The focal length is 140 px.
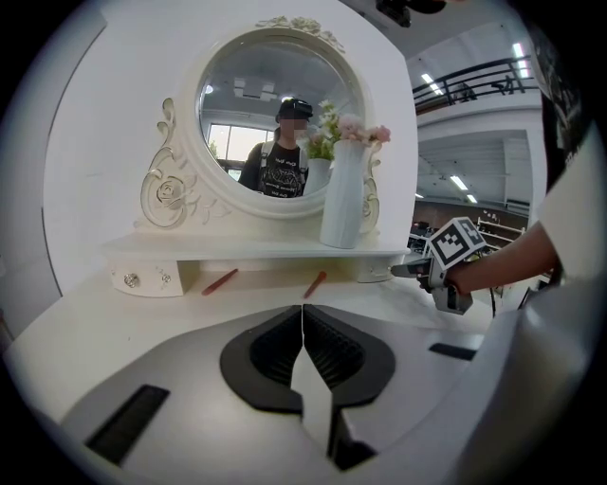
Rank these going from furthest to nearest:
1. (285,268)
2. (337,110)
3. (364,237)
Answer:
(364,237) → (285,268) → (337,110)

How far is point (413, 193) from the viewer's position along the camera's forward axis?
540 millimetres

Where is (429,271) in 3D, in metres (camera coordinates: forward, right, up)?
(0.215, 0.240, -0.059)

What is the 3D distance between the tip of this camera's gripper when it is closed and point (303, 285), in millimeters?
205

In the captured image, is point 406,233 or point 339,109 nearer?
point 339,109

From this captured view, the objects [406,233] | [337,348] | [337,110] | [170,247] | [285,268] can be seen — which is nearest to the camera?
[337,348]

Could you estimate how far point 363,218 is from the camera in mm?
420

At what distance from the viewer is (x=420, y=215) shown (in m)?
4.30

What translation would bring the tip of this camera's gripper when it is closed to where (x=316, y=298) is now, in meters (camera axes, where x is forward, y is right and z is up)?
(0.158, 0.020, -0.063)

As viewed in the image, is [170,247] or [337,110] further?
[337,110]

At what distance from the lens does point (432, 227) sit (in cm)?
395.1

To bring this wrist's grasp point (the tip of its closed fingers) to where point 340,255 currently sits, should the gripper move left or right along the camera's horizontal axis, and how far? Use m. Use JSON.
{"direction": "right", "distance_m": 0.072}

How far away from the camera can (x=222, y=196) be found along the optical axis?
284mm

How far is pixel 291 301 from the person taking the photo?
252 mm

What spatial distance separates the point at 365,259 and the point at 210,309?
338mm

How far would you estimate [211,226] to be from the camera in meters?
0.30

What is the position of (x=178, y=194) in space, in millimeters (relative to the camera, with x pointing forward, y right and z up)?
(246, -268, 99)

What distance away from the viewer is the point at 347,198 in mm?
283

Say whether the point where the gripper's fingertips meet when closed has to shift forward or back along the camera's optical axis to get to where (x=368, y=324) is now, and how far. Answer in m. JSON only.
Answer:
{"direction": "back", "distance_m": 0.037}

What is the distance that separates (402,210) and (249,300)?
24.96 inches

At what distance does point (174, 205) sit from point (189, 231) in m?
0.07

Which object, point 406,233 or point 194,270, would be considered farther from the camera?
point 406,233

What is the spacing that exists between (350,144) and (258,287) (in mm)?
358

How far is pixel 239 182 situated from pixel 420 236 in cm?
599.0

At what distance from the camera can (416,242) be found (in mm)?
4555

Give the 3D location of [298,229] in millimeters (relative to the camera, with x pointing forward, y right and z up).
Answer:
(364, -10, 27)

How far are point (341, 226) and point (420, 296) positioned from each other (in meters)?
0.28
